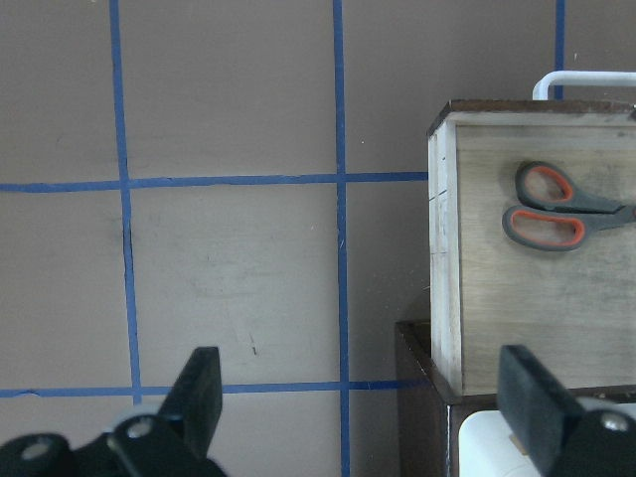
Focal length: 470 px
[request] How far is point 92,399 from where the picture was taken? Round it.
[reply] ~21 in
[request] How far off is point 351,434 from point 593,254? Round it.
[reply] ~13 in
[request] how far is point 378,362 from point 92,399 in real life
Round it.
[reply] ~13 in
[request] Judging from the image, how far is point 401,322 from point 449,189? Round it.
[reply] ~8 in
